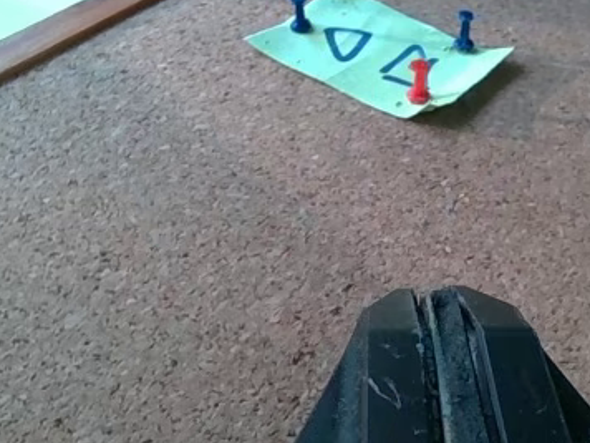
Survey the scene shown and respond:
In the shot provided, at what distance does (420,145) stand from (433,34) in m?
0.07

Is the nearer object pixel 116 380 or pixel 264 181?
pixel 116 380

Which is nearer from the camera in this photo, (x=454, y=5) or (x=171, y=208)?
(x=171, y=208)

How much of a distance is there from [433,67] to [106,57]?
0.11 metres

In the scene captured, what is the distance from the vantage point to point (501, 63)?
0.22 meters

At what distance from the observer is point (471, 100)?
0.21 metres

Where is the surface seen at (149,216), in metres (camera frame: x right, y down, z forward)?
(-0.037, -0.001, 0.172)

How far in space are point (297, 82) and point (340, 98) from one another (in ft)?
0.06

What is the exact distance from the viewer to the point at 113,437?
128 mm

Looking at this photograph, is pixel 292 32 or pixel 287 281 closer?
pixel 287 281

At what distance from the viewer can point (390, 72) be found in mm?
218

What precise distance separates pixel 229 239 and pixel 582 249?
8.9cm

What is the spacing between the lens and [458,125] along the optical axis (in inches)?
7.74

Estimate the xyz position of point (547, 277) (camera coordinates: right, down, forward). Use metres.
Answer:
(0.061, 0.014, 0.151)

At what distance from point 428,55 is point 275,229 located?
3.78 inches

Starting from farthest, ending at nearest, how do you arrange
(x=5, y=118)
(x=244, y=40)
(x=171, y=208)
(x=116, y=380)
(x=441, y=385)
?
1. (x=244, y=40)
2. (x=5, y=118)
3. (x=171, y=208)
4. (x=116, y=380)
5. (x=441, y=385)

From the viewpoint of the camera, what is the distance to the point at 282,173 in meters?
0.18

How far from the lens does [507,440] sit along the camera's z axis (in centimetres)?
6.0

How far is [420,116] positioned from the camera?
20.0cm

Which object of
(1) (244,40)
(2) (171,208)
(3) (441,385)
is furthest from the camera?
(1) (244,40)

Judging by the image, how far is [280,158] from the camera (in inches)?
7.39

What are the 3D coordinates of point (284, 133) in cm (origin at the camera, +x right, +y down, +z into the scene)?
(-0.3, -2.6, 19.6)

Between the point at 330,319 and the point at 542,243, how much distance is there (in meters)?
0.06
